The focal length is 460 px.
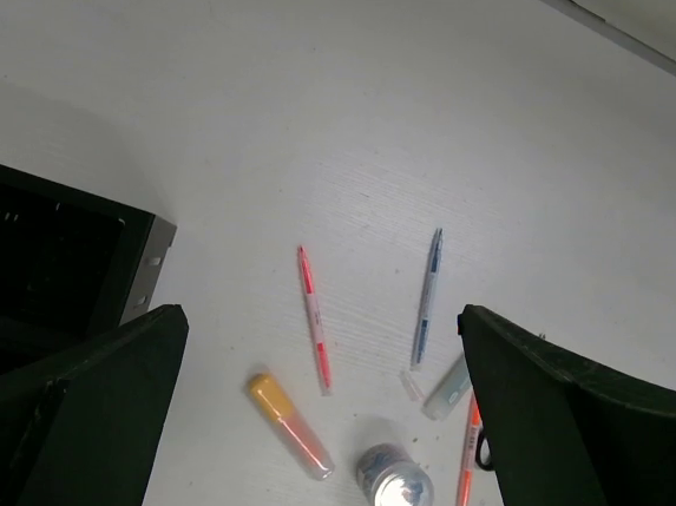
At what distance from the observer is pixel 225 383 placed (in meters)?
0.423

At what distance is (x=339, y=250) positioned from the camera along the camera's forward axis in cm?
44.8

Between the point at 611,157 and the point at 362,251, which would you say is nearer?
the point at 362,251

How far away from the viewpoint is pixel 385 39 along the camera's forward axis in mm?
460

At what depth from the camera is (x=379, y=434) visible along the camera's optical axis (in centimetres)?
45.7

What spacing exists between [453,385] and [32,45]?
1.605ft

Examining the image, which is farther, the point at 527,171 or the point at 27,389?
the point at 527,171

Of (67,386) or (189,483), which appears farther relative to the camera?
(189,483)

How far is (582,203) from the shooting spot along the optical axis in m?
0.512

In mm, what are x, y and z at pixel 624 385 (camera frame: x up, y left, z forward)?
(-24, -51, 81)

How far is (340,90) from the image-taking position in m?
0.450

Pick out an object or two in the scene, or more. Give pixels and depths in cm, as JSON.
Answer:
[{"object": "red pen", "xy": [312, 316], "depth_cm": 43.7}]

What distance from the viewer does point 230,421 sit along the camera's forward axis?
0.423 metres

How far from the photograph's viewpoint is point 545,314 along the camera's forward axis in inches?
19.72

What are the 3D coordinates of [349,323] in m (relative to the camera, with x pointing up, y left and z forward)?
(-0.069, -0.012, 0.450)

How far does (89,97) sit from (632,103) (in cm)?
57.1

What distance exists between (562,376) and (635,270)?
537mm

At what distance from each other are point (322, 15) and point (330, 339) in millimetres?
311
